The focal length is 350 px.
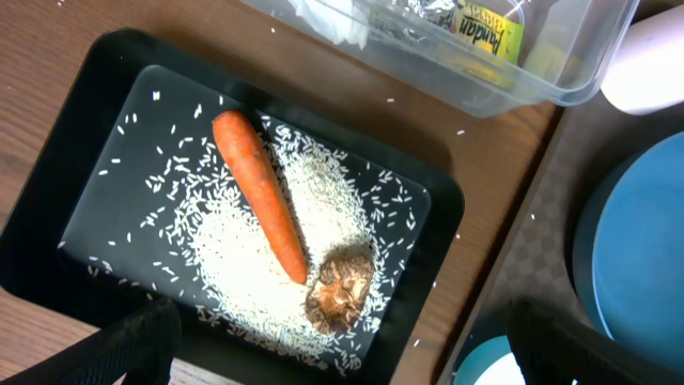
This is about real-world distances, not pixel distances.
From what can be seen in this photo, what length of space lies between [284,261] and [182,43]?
0.185 metres

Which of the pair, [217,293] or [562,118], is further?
[562,118]

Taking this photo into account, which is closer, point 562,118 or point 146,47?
point 146,47

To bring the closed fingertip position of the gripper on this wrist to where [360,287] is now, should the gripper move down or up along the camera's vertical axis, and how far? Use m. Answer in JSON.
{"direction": "down", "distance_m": 0.035}

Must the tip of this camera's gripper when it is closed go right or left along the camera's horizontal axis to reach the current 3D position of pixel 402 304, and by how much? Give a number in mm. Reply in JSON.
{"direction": "right", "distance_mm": 46}

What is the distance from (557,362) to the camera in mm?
76

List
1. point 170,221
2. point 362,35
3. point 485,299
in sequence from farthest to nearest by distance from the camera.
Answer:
point 485,299, point 170,221, point 362,35

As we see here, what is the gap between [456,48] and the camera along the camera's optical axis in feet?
0.614

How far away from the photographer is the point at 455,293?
285 mm

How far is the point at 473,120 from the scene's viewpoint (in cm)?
28.8

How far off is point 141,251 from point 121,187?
0.051 meters

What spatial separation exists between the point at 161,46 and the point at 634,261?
409 mm

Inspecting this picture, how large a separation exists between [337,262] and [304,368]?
0.295 ft

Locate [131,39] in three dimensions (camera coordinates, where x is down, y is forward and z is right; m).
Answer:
(-0.104, 0.231, -0.143)

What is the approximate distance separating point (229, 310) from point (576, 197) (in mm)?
300

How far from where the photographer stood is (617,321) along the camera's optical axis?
0.960ft

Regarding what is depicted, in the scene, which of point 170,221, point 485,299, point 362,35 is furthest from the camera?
point 485,299

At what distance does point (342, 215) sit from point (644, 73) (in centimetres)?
25.3

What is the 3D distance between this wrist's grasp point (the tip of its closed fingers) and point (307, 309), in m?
0.175

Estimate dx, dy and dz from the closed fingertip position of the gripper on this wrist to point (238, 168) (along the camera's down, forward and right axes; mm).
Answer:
(-51, 148, -73)

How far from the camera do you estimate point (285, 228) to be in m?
0.253

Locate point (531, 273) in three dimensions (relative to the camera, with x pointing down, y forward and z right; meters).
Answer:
(0.067, 0.289, 0.157)

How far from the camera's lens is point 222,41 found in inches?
10.59

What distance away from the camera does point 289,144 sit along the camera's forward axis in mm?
270

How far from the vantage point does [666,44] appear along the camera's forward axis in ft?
0.795

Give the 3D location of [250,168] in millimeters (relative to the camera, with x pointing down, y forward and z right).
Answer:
(-17, 243, -66)
